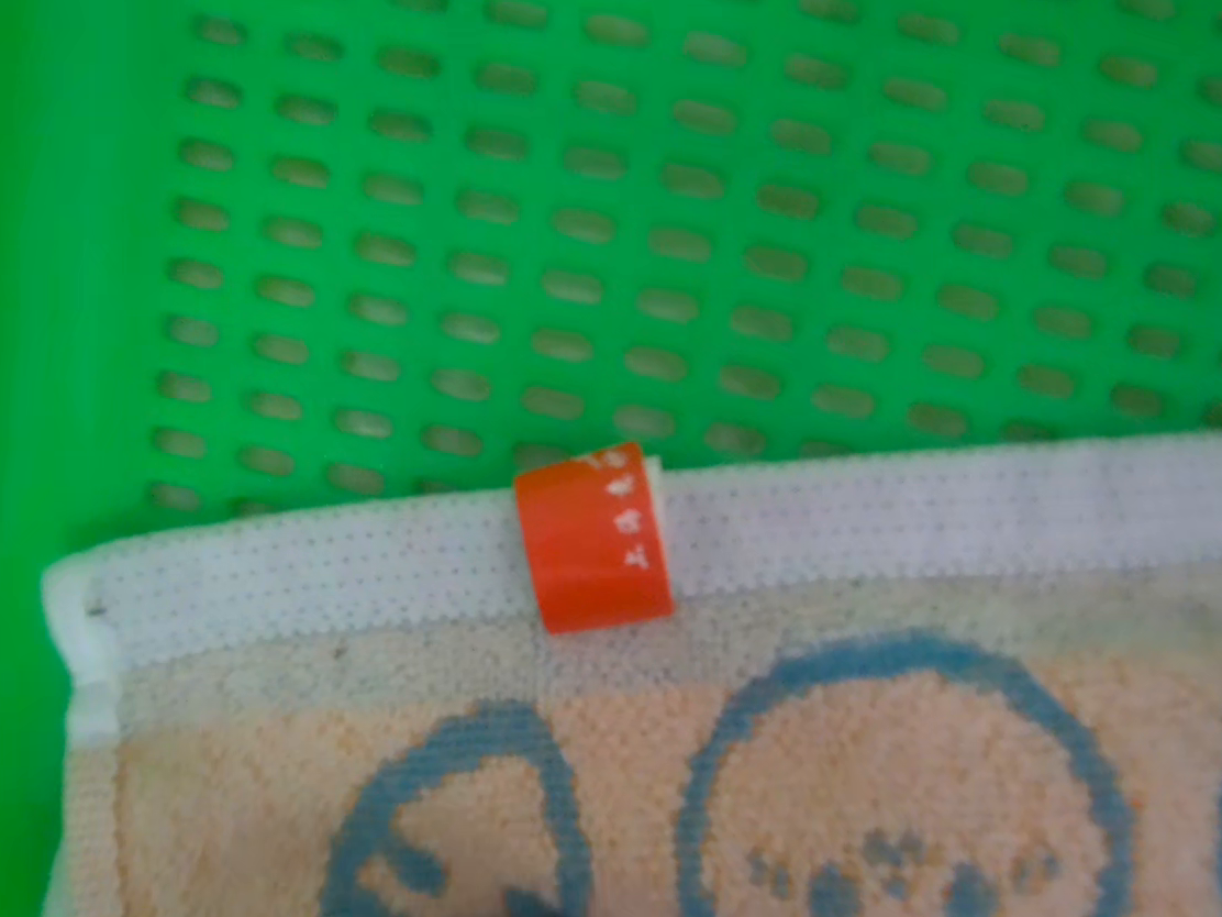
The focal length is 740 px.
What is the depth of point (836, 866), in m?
0.087
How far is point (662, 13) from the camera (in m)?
0.085
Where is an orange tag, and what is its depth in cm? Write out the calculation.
Position in the image: (588, 504)
Opposite edges: (580, 456), (610, 626)
Size in the image = sqrt((610 - 580)**2 + (626 - 456)**2) = 173 px
True size ~ 1.9 cm
Distance = focal length * true size / size in the image = 740 * 1.9 / 173 = 8.1 cm
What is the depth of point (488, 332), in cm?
9.1
